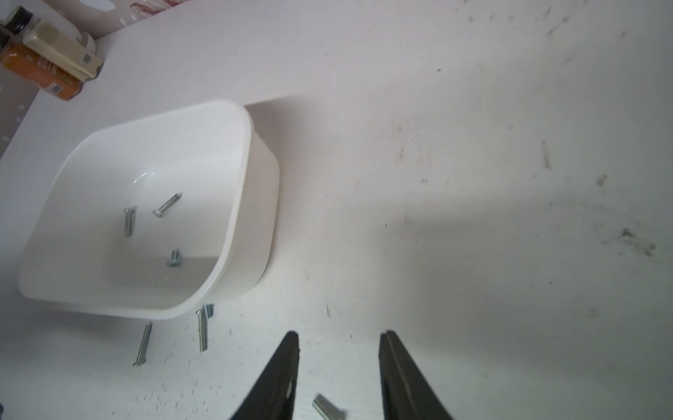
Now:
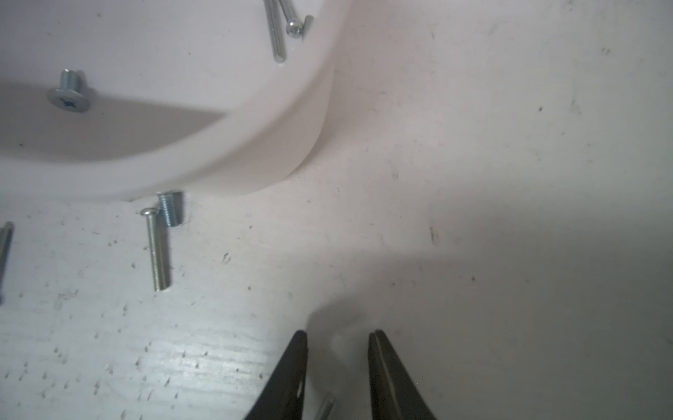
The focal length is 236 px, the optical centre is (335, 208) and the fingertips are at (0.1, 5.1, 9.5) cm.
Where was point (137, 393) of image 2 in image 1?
[192, 408]
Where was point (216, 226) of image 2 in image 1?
[226, 315]
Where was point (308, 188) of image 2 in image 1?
[267, 289]
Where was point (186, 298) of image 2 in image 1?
[213, 355]
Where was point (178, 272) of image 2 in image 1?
[210, 341]
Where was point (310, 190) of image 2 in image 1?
[267, 291]
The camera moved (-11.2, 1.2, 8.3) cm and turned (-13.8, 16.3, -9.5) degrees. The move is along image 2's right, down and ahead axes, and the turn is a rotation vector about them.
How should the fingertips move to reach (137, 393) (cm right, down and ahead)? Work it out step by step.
In image 1: (192, 408)
Lens distortion: small, but non-square pixels can throw off triangulation
Depth ≈ 9.7 cm
Right of the camera ≈ -8.2 cm
Down from the camera ≈ 7.1 cm
Offset = (right, down, depth) - fingertips = (-8.2, 7.1, 9.7) - (0.1, 5.1, 9.5) = (-8.3, 2.0, 0.2) cm
Between the fingers? no
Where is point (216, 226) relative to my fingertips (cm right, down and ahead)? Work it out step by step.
In image 1: (226, 315)
Lens distortion: small
With the camera's turn undone = (226, 315) rotated by (13.8, -16.3, 9.5) degrees = (128, 239)
Shift in x = 128 - 216 = -88 px
Pixels from centre = 128 - 335 = -207 px
Depth = (focal length · move right - pixels from centre · move ahead) / shift = (236 · (-11.2) - (-207) · 8.3) / (-88) = (-2643.2 - (-1718.1)) / (-88) = -925.1 / (-88) = 10.5 cm
Right of the camera = (x - centre x) · depth / focal length = (216 - 335) · 10.5 / 236 = -5.3 cm
Down from the camera = (y - centre y) · depth / focal length = (226 - 208) · 10.5 / 236 = 0.8 cm
Offset = (right, down, depth) - fingertips = (-5.3, 0.8, 10.5) - (0.1, 5.1, 9.5) = (-5.4, -4.3, 1.0) cm
Between the fingers? no
